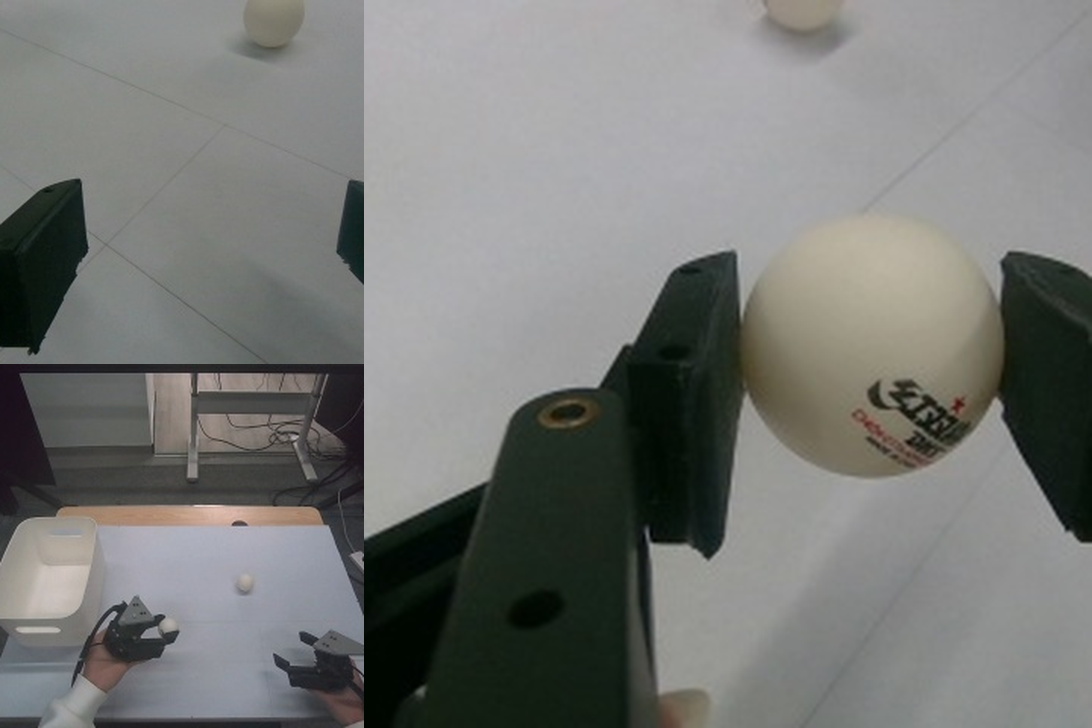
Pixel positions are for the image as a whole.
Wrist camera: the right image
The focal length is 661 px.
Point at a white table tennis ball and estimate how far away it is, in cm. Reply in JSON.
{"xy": [872, 344], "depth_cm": 8.9}
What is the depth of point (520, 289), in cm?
21.5
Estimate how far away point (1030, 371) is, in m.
0.102
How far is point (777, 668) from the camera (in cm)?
16.4
